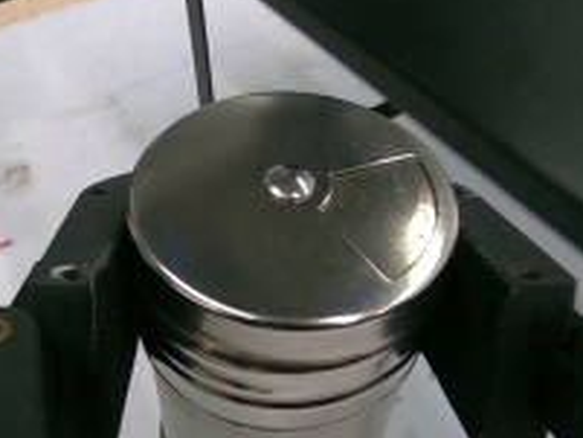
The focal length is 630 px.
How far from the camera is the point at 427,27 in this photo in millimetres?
195

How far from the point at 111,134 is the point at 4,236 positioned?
0.311 ft

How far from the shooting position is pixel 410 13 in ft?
0.655

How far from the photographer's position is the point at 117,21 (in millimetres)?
475

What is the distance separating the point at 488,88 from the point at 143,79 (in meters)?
0.301

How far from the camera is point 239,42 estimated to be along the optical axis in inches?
17.91

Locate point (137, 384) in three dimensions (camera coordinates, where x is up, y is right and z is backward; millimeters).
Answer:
(-73, -68, -275)

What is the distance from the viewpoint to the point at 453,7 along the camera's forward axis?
0.202 meters

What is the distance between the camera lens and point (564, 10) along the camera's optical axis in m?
0.200

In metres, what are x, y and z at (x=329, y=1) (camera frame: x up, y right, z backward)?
(0.071, 0.012, -0.205)

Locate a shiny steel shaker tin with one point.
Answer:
(282,320)

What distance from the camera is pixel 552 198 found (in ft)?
0.500

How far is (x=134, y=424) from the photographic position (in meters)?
0.261
